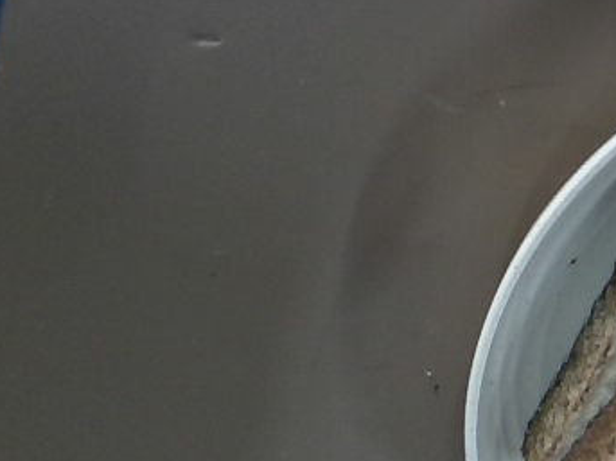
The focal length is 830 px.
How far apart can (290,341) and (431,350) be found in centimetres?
4.0

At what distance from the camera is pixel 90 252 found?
221 millimetres

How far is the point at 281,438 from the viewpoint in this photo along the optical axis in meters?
0.242

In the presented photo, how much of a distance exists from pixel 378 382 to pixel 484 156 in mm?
72

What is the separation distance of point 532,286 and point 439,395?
0.046 m

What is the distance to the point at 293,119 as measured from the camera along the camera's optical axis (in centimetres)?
21.1

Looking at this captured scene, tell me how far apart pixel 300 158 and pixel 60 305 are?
0.074m

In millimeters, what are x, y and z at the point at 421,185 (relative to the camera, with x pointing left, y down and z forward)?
(-30, -12, 218)

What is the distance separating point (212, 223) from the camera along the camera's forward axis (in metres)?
0.220

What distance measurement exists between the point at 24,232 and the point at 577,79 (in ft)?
0.479

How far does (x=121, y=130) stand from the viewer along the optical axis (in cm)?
21.1

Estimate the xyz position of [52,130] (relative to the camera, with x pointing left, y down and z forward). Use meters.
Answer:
(0.061, -0.024, 0.210)

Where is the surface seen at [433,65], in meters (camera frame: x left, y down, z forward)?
(-0.032, -0.042, 0.208)

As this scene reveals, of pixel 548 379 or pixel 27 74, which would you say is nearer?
pixel 27 74

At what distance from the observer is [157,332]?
0.752 feet

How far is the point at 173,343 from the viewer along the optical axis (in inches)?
9.08

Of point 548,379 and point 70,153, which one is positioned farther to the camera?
point 548,379

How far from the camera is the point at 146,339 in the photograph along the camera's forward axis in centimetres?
23.0

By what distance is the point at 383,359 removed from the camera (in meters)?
0.235

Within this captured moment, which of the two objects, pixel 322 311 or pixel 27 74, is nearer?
pixel 27 74

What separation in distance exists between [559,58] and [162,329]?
0.415 ft
